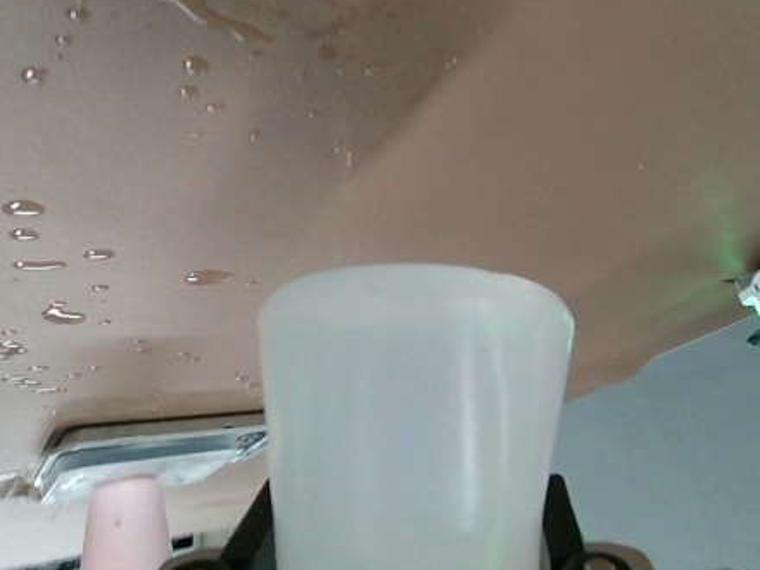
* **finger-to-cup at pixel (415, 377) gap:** 5.6cm.
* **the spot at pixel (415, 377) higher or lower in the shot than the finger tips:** Higher.
